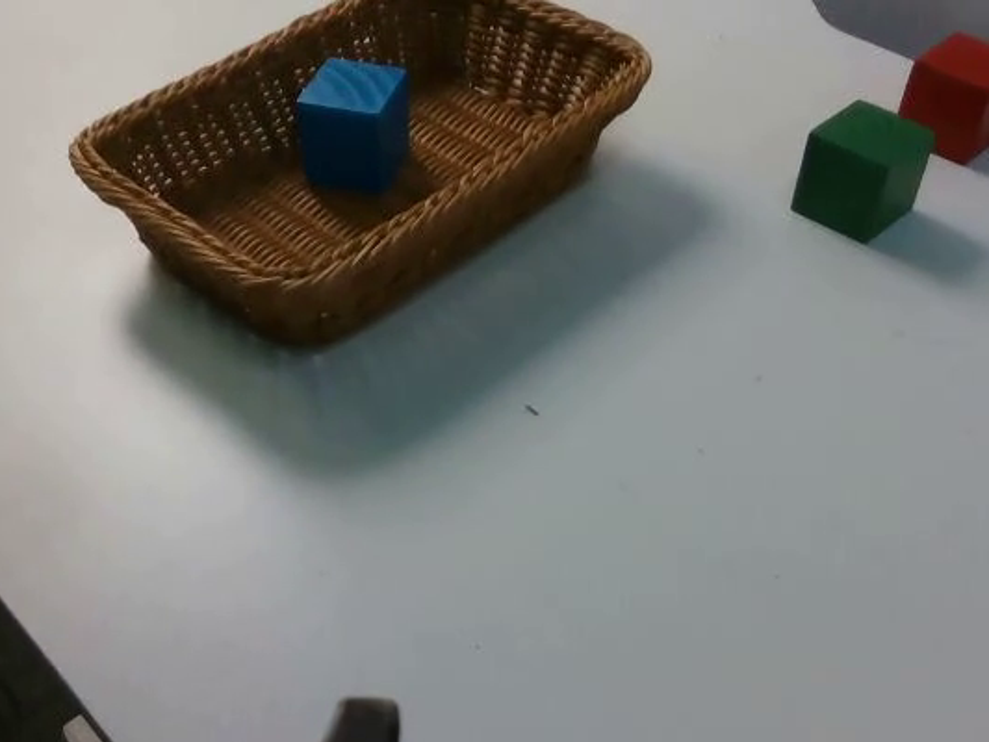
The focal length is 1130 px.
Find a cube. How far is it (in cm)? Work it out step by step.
Pixel: (353, 125)
Opposite edges: (353, 60), (353, 191)
Span in the image = 191 - 60 = 131 px
True span ≈ 7.4 cm
Distance from the camera = focal length * true span / span in the image = 1130 * 7.4 / 131 = 63.8 cm
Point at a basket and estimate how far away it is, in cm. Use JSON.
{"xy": [268, 286], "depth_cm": 52.7}
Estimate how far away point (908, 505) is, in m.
0.507
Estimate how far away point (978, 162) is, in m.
0.687
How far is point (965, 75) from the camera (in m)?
0.661
